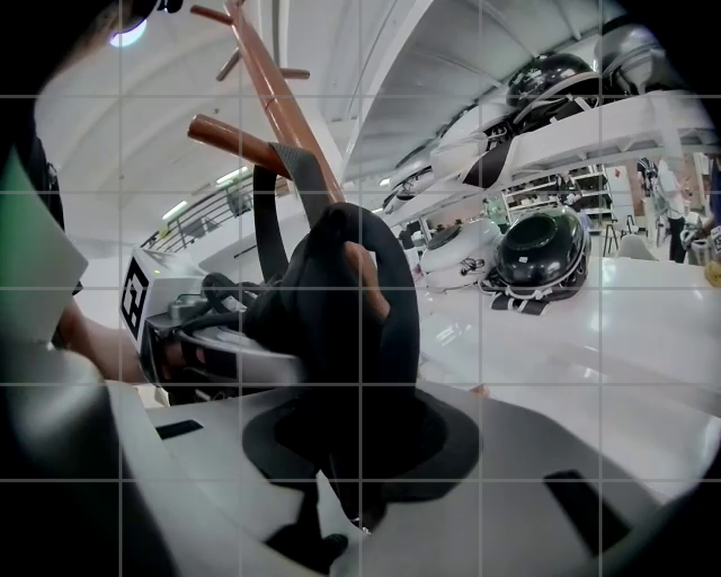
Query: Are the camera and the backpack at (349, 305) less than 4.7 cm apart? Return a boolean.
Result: False
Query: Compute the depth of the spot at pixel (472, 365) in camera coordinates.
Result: 37.1 cm.
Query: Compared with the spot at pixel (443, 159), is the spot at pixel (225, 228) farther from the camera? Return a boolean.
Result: True
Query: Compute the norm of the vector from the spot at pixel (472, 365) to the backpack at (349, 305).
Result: 44.0 cm.
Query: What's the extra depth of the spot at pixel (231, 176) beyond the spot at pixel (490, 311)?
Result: 242.5 cm.
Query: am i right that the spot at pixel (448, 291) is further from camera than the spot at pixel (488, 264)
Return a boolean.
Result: True
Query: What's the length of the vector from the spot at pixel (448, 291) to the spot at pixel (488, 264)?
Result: 22.0 cm.
